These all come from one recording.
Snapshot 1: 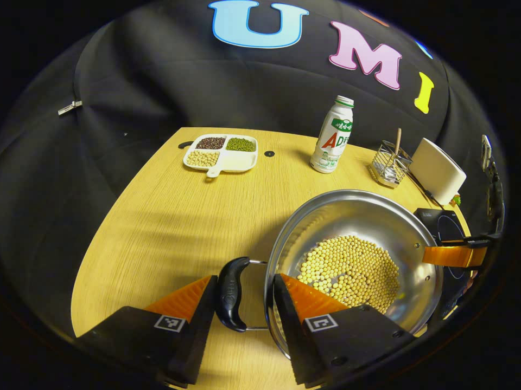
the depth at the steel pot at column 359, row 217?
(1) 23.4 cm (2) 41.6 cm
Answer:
(1)
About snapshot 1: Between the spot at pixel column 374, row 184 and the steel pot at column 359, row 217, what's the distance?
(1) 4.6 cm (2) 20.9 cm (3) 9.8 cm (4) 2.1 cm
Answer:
(2)
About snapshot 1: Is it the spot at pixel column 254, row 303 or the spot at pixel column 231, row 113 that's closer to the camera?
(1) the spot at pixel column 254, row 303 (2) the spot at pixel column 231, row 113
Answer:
(1)
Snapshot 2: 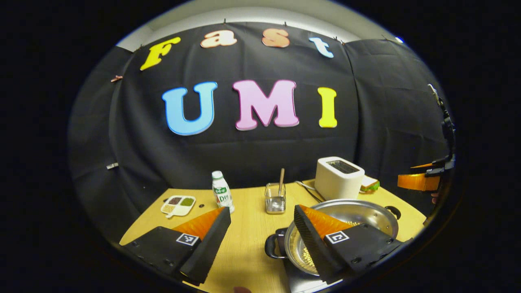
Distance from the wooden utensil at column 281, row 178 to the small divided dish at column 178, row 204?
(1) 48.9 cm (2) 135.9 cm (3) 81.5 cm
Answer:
(1)
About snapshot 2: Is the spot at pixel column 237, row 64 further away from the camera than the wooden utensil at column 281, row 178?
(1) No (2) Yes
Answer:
(2)
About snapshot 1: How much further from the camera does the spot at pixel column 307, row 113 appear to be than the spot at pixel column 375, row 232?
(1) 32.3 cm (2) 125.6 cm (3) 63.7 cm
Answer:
(1)
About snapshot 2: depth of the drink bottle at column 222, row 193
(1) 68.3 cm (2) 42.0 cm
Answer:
(2)
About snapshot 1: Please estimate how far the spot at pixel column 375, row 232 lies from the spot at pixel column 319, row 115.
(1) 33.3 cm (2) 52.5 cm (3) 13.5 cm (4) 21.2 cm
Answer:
(2)
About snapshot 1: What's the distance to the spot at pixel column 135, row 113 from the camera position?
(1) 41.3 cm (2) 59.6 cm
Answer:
(1)
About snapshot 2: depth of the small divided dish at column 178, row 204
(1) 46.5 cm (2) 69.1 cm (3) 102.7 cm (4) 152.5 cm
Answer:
(1)
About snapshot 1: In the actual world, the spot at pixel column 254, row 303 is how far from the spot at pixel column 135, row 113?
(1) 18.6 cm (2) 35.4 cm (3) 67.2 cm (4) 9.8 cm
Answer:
(3)
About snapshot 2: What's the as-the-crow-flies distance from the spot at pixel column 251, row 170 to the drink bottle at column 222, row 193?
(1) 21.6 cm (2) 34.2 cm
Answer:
(2)
